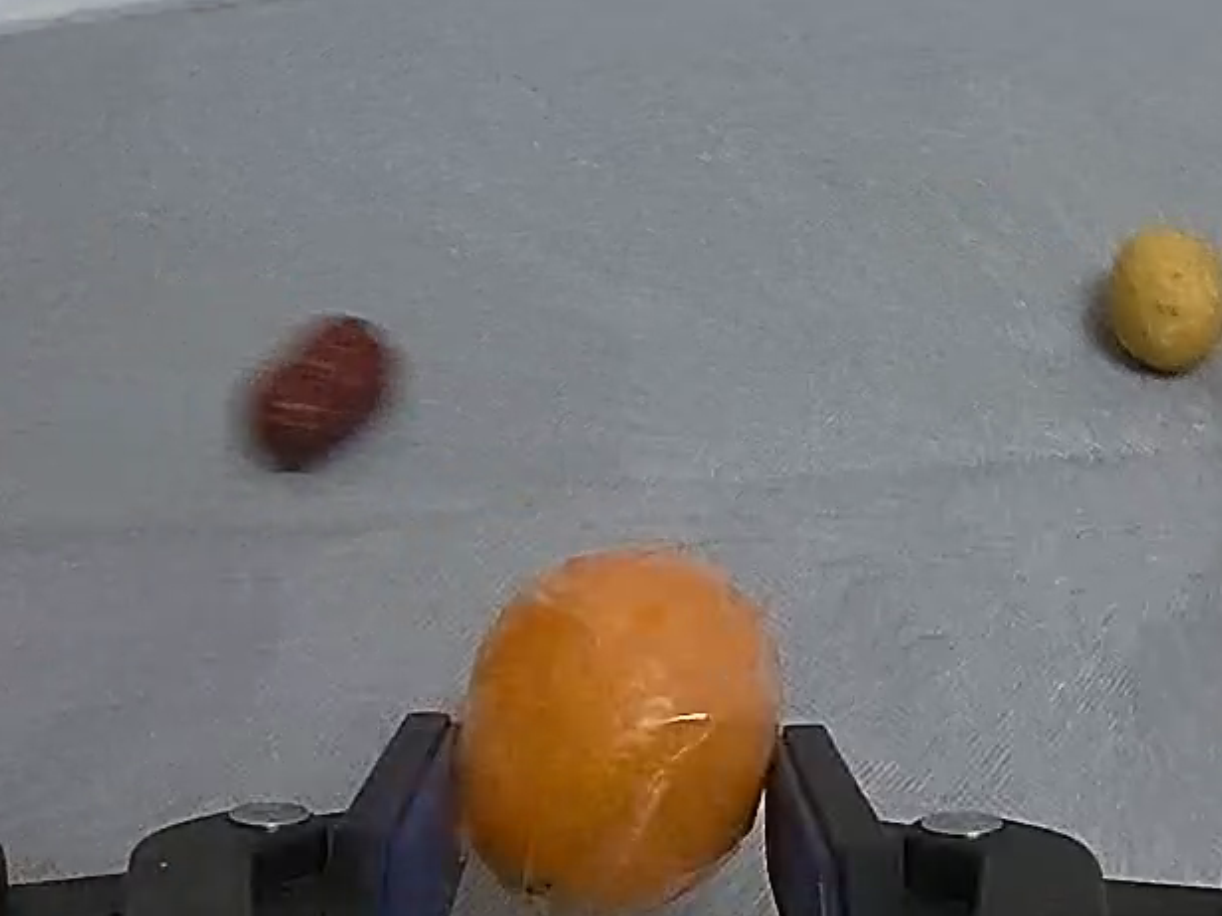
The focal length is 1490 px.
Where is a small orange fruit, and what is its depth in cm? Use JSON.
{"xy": [614, 748], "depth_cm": 12.6}
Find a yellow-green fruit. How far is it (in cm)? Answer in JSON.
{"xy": [1167, 283], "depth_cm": 27.4}
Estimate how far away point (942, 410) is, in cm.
27.4
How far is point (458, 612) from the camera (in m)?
0.249
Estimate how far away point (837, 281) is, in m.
0.303
